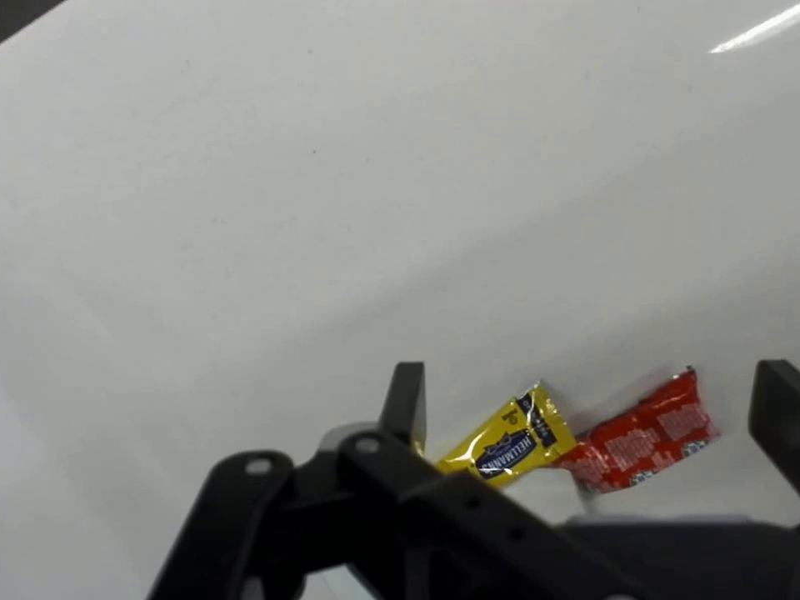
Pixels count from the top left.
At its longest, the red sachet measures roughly 5.7 centimeters.
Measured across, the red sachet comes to 2.7 centimeters.
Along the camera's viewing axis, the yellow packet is 24.1 centimeters out.
